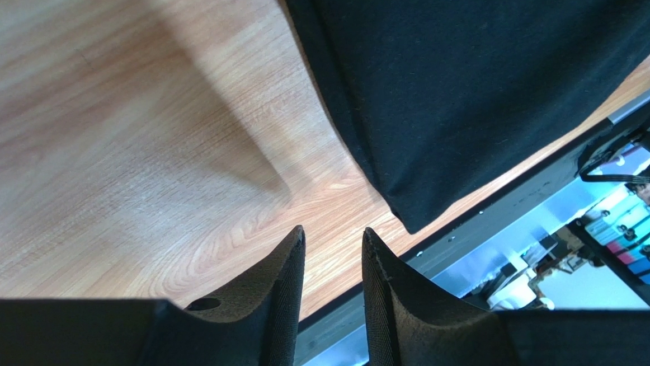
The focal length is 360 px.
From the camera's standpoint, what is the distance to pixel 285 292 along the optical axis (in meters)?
0.091

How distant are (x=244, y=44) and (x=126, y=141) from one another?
0.130 feet

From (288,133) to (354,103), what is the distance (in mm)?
25

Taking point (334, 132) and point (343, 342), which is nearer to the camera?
point (334, 132)

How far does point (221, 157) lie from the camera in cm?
11.7

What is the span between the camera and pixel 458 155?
0.174 m

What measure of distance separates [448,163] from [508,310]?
0.151 metres

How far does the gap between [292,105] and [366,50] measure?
0.093ft

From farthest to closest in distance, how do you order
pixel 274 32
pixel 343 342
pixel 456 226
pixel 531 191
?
pixel 343 342 > pixel 531 191 > pixel 456 226 > pixel 274 32

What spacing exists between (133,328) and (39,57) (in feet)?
0.218

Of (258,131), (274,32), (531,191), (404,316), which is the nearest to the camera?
(404,316)

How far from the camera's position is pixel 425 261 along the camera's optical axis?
0.364 meters

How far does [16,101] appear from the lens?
7.6 cm

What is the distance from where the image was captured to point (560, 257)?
392.2 centimetres

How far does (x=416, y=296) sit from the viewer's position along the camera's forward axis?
80 mm

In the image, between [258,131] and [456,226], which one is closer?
[258,131]

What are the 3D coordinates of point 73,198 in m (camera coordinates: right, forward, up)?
(-0.069, 0.100, -0.004)

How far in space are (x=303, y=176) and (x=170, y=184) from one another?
0.052 meters

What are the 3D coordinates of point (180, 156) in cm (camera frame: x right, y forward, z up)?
(-4.3, 10.8, 0.8)

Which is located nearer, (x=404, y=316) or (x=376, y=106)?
(x=404, y=316)

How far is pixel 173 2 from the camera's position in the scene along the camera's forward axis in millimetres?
76

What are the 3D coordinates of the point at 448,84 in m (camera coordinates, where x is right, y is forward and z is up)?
(0.046, 0.135, 0.037)

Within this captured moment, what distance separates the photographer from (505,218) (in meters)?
0.405
